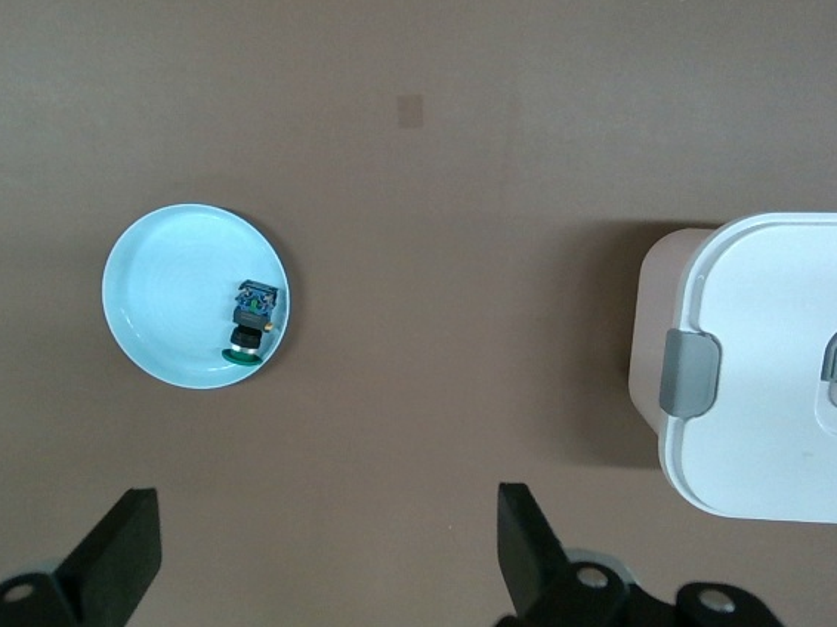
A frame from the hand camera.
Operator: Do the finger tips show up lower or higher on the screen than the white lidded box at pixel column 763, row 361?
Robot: lower
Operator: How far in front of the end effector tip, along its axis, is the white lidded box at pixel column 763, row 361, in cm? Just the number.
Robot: 25.0
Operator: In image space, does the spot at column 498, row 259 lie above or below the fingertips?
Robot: above
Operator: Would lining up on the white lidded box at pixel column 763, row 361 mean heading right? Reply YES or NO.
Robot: YES
